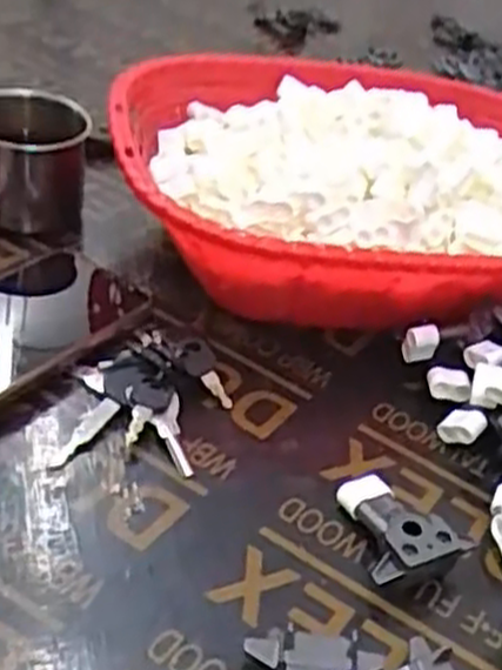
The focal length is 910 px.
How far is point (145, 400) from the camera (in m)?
0.468
